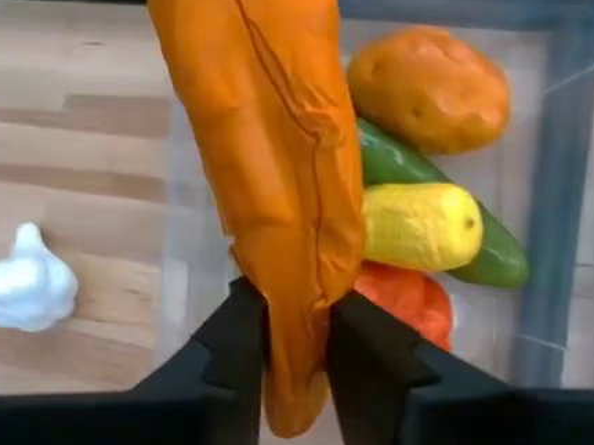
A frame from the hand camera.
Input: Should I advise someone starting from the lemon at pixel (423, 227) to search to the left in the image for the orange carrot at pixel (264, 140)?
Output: Yes
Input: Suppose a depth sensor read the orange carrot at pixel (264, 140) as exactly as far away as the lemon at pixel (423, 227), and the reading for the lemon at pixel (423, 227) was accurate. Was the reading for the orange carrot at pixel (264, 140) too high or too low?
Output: Too high
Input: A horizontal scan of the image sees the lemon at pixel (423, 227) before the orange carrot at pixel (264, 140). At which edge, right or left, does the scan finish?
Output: Left
